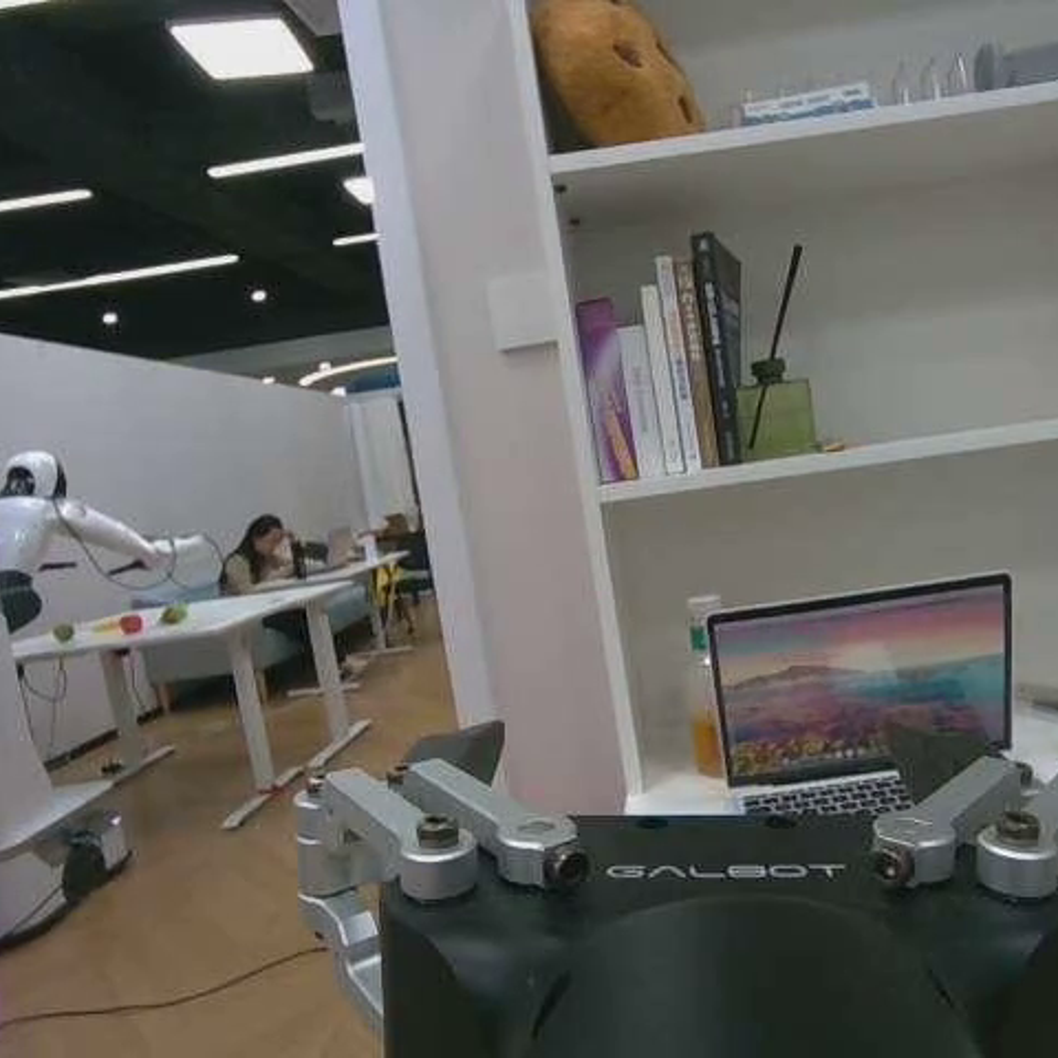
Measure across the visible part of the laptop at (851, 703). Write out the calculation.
Physical size ≈ 29.4 cm
Edge pixels: (720, 722), (1010, 682)
Size in the image = √((1010 - 720)² + (722 - 682)²) = 293 px
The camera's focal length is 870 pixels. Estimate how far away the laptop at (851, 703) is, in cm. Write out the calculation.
Depth = focal length × physical size / size in the image = 870 × 29.4 / 293 = 87.3 cm
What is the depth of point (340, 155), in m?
5.238
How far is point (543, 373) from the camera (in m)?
1.158
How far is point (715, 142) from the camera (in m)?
0.884
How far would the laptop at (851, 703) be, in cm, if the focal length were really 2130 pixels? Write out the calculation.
Depth = focal length × physical size / size in the image = 2130 × 29.4 / 293 = 213.7 cm
